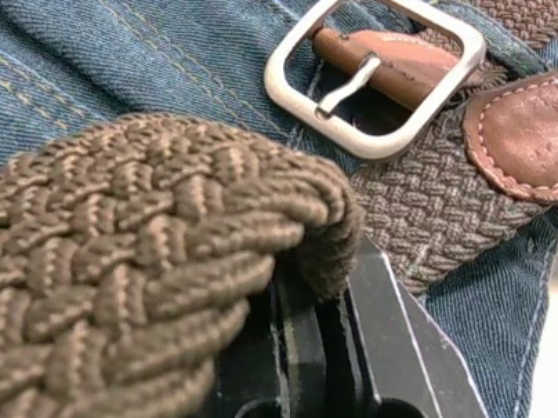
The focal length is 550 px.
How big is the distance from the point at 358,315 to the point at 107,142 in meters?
0.038

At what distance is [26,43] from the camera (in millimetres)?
119

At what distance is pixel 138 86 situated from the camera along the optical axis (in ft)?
0.406

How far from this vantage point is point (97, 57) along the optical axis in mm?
123

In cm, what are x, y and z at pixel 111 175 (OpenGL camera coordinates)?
(-2.0, 0.4, -6.4)

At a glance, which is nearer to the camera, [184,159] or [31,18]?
[184,159]

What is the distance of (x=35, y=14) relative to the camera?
122mm

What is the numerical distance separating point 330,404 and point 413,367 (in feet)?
0.037

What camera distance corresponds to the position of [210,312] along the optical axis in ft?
0.180

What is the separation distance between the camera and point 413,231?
12.1 centimetres

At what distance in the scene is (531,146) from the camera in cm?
13.3

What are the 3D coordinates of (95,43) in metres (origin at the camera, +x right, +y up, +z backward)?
(-0.042, 0.038, -0.125)

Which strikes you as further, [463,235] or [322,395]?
[463,235]

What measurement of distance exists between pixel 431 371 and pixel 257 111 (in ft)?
0.284

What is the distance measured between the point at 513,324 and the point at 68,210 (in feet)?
0.372

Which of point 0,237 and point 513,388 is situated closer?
point 0,237

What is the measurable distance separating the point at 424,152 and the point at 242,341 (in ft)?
0.276

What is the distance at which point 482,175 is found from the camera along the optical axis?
0.423 feet

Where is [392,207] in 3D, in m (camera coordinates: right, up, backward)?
(0.025, 0.000, -0.125)

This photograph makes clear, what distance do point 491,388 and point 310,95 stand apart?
3.19 inches

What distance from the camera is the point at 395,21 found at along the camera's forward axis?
0.175 metres
